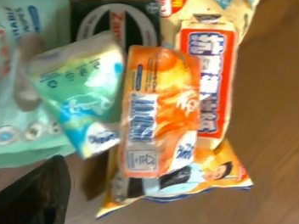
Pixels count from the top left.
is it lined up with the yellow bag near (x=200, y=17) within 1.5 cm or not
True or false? false
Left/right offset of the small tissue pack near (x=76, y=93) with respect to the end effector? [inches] About 2 in to the left, I think.
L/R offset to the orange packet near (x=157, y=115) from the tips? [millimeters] Just about 13 mm to the left.
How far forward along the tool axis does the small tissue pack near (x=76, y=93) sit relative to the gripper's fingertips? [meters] About 0.07 m along the axis.
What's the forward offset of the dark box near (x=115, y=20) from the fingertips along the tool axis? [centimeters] About 10 cm along the axis.
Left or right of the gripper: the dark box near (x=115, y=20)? Left!
